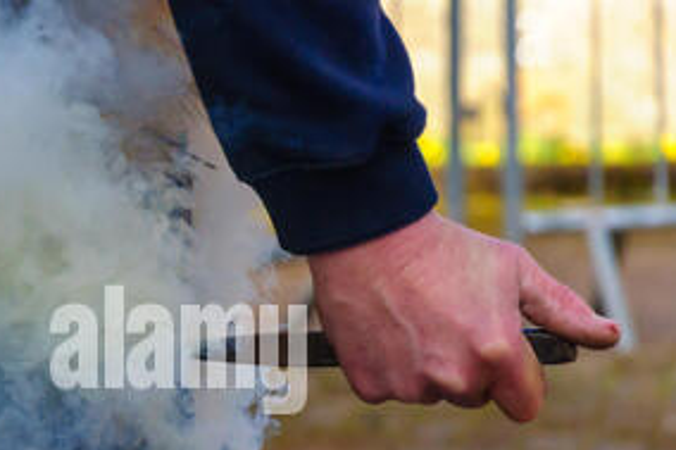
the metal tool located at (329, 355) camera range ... 1.37 m.
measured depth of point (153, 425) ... 1.44 m.
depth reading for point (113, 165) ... 1.41 m.
